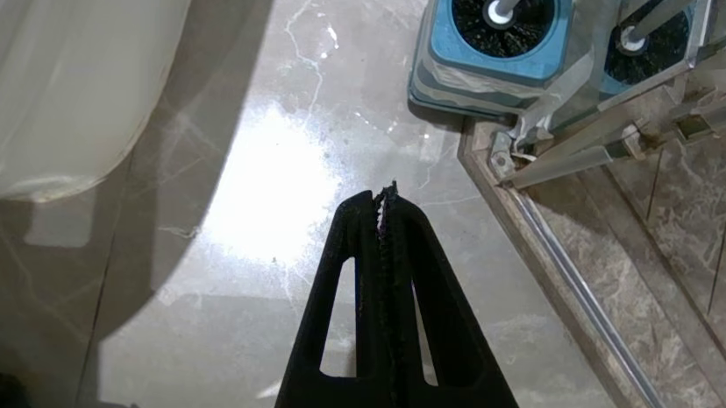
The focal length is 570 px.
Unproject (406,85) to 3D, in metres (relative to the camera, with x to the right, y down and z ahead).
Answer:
(0.040, -0.114, 0.559)

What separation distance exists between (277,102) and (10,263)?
0.302m

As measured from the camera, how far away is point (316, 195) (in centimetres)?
54.1

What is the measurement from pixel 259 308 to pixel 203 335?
5.9 cm

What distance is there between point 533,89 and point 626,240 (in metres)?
0.176

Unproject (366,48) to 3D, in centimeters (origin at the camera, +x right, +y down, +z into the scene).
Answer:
(0.2, -14.9, 55.8)

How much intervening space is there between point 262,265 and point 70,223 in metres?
0.191

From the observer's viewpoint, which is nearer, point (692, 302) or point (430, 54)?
point (430, 54)

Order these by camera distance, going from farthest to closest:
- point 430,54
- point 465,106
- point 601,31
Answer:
point 465,106, point 430,54, point 601,31

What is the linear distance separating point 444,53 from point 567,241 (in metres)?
0.205

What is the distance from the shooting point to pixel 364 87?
0.555 m

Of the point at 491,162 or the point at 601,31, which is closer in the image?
the point at 601,31

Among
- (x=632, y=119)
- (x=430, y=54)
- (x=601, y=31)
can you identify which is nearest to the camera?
(x=632, y=119)

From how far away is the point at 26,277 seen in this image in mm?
518

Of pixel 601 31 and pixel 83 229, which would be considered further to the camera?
pixel 83 229

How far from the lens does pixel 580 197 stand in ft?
1.701

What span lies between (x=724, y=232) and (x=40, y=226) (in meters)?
0.638

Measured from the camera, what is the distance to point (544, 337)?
0.535 metres

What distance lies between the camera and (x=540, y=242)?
1.684ft

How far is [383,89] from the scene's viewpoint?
55.6 centimetres

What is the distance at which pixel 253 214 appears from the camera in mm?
535

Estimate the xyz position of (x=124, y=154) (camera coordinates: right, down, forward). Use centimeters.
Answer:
(-23.0, -4.8, 53.2)

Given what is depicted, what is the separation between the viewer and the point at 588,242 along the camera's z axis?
1.681ft
